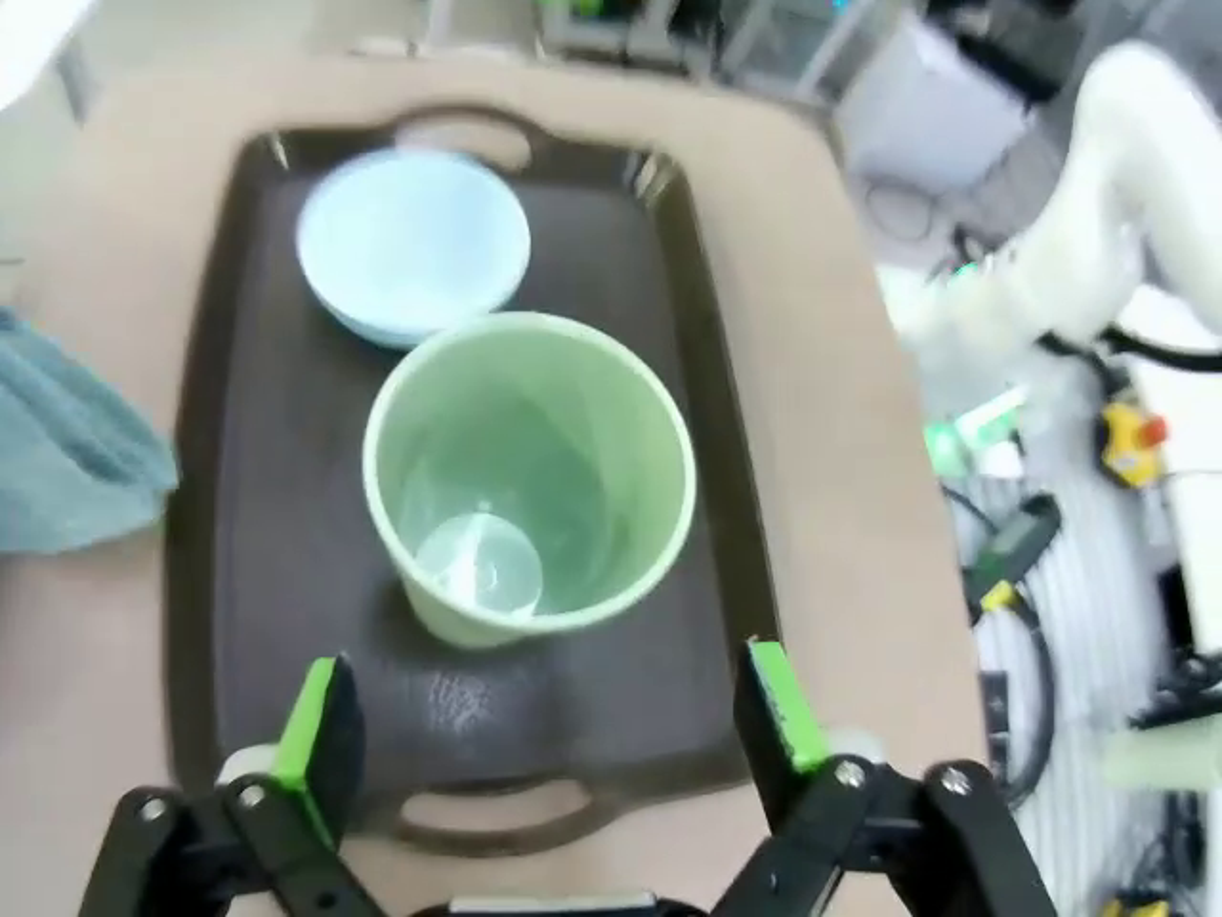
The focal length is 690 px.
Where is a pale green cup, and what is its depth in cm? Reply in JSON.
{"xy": [529, 480], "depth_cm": 29.6}
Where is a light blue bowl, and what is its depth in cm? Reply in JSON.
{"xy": [415, 241], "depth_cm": 35.3}
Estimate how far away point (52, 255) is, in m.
0.320
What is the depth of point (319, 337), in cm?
34.5
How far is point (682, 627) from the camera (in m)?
0.342
